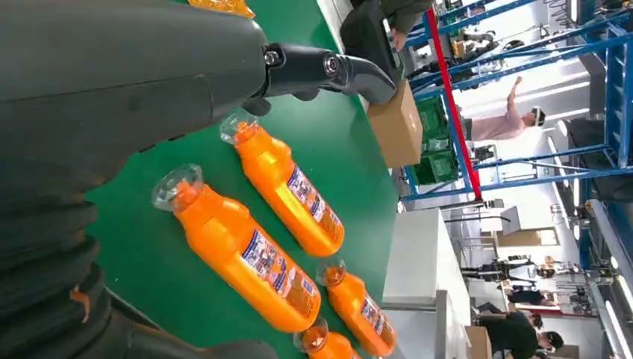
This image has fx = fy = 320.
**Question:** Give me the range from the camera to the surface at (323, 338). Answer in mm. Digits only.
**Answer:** 509

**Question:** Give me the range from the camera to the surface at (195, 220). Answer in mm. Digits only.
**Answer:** 341

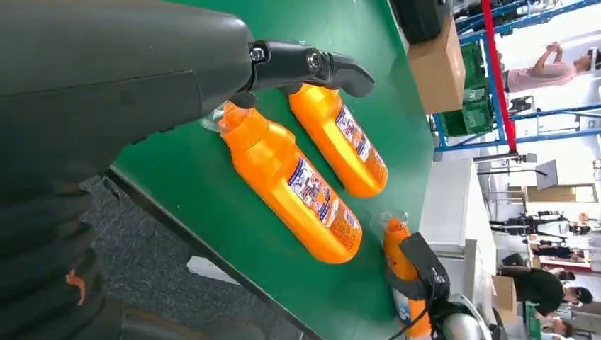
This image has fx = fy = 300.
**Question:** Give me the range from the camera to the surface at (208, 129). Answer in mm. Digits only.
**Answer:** 332

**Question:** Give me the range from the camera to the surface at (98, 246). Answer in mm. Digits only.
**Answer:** 878

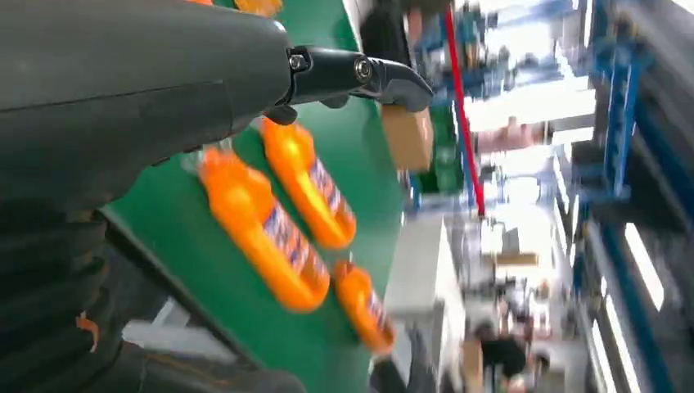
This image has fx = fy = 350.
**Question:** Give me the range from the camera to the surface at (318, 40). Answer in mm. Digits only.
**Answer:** 743

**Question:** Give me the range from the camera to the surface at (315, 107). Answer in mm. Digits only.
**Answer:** 706

